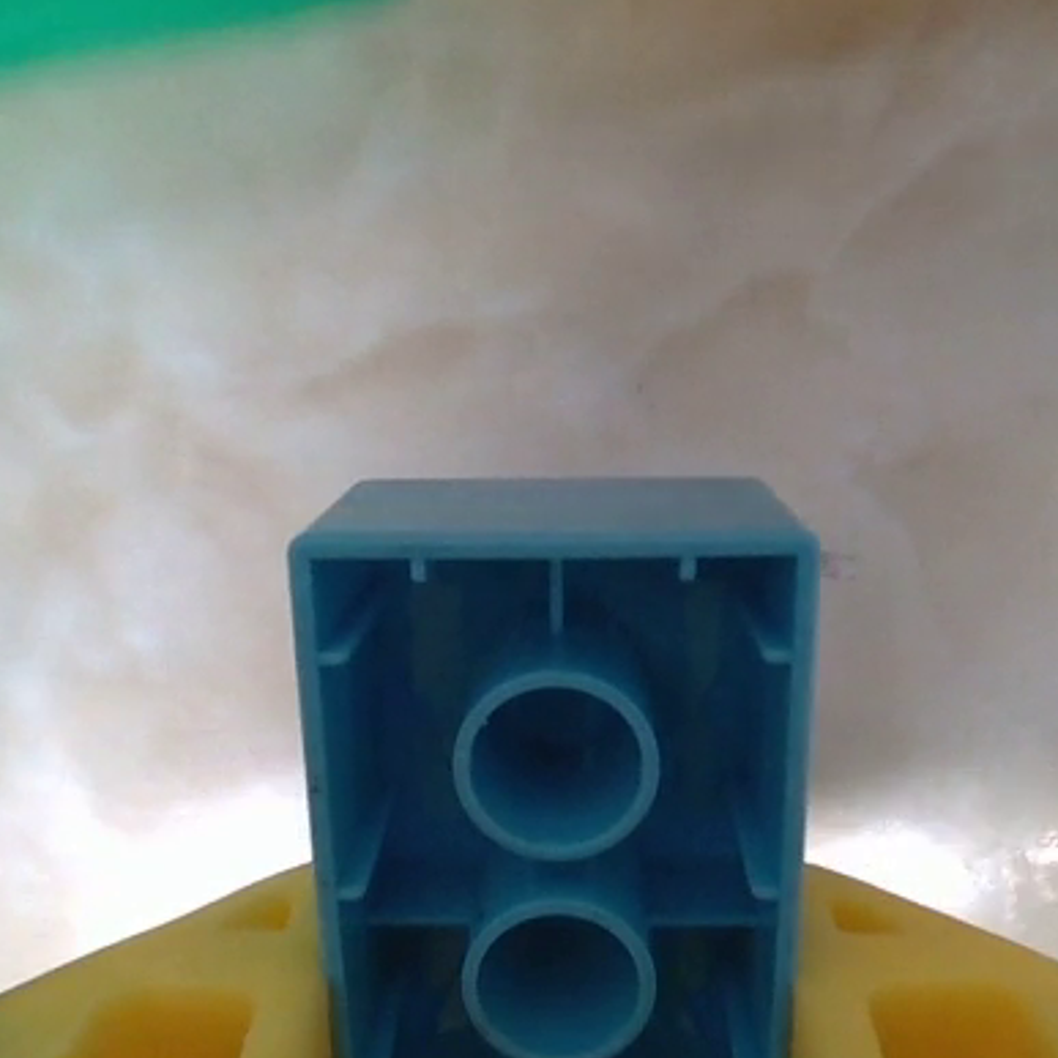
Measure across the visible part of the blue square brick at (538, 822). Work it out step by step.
Physical size: about 3.2 cm
Endpoints: (313, 822), (802, 822)
Size in the image = 802 - 313 = 489 px
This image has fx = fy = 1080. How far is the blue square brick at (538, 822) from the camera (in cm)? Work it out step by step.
Distance from the camera = focal length * physical size / size in the image = 1080 * 3.2 / 489 = 7.1 cm
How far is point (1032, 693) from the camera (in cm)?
12.1
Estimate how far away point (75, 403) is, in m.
0.13
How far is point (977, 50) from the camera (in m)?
0.11
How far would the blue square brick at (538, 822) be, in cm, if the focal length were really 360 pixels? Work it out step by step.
Distance from the camera = focal length * physical size / size in the image = 360 * 3.2 / 489 = 2.4 cm
